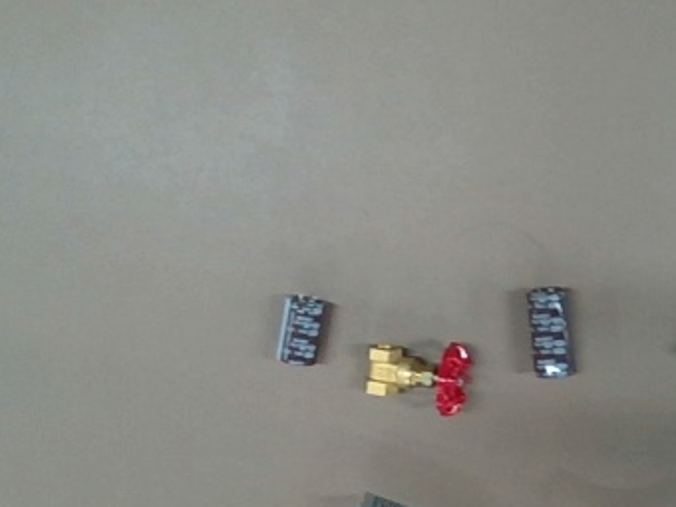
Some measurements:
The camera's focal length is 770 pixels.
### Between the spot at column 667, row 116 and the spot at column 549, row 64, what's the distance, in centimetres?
8.9cm

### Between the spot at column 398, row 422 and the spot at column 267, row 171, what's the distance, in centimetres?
20.7cm

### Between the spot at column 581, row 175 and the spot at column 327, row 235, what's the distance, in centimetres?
18.6cm

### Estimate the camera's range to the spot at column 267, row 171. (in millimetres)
I'd say 572mm.

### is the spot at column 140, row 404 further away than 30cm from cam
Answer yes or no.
yes

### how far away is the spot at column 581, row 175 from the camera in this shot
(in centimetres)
It's 53.9cm away.

